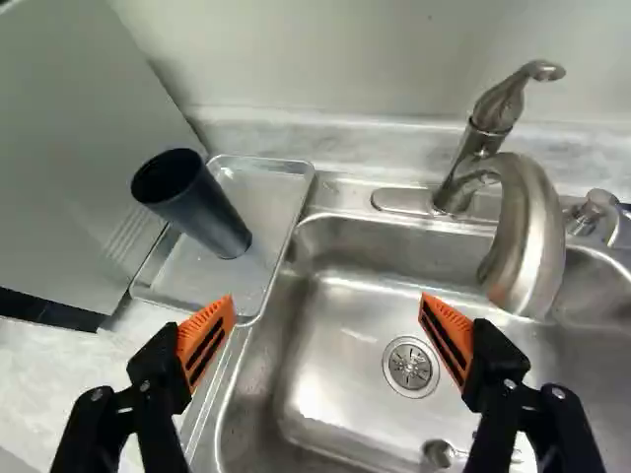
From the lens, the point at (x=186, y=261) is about 41.5 cm away.
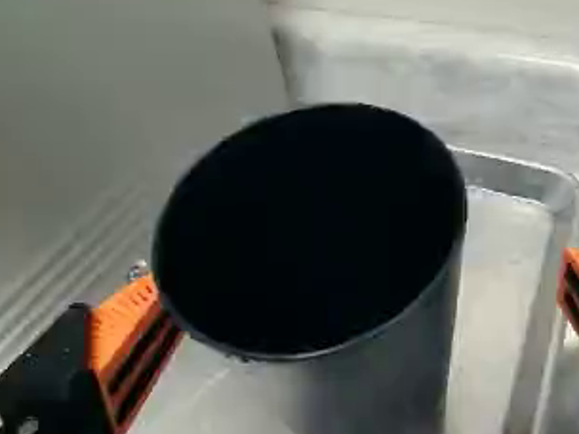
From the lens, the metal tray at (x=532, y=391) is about 22.3 cm away.
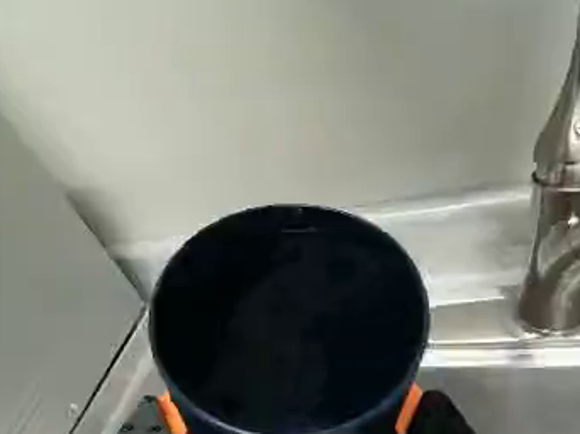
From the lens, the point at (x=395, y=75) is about 40.0 cm away.
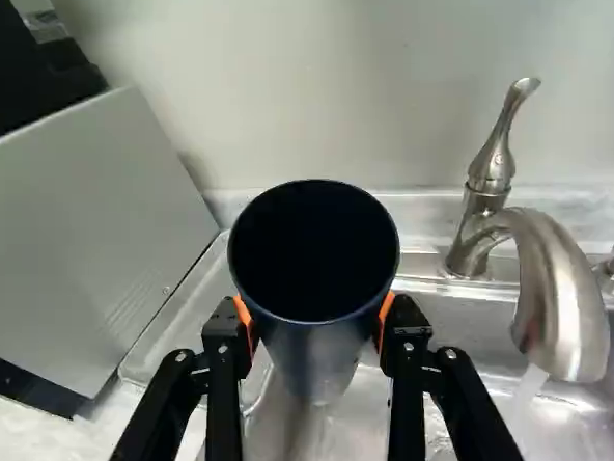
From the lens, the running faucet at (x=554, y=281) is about 14.9 cm away.
